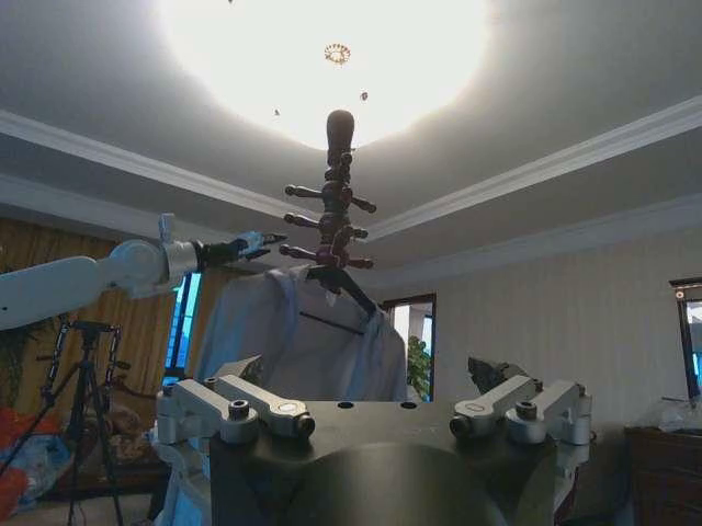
**Question:** Which is closest to the camera between pixel (388, 301) and pixel (454, 369)?
**Answer:** Pixel (454, 369)

**Question:** Give the depth of pixel (125, 59) relative to the camera.
**Answer:** 2.36 m

**Question:** What distance separates pixel (437, 300) from the camera?
**Answer:** 5.00 m

**Question:** the depth at pixel (129, 192)?
**Answer:** 3.86 m

**Question:** Work out how far pixel (437, 300) is from pixel (129, 192).
**Answer:** 3.40 m

**Question:** From this vantage point, how far off is pixel (455, 304)?
**Answer:** 4.75 m

**Question:** is pixel (342, 81) further away than 5.4 m from cam
**Answer:** No

